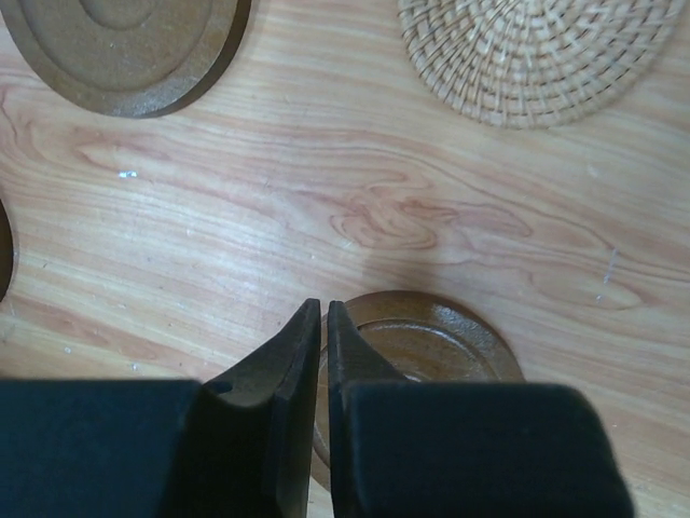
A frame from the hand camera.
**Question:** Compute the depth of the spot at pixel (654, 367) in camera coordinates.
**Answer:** 171mm.

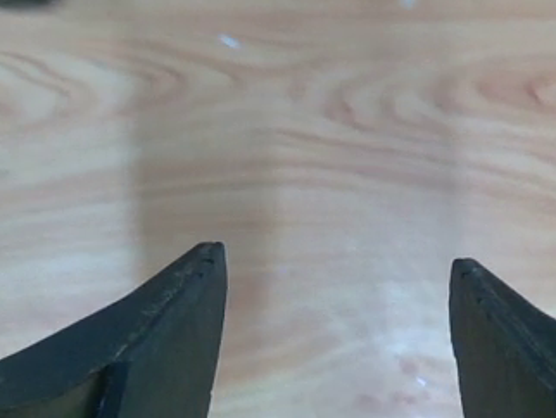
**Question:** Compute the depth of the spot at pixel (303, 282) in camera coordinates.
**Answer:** 229mm.

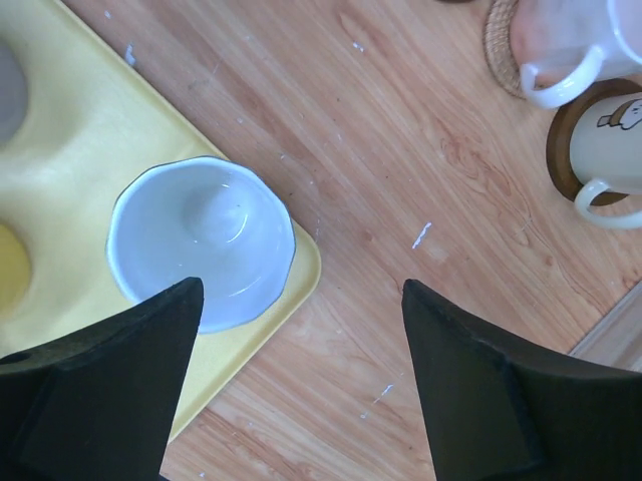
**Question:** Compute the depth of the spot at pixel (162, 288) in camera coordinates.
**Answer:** 200mm.

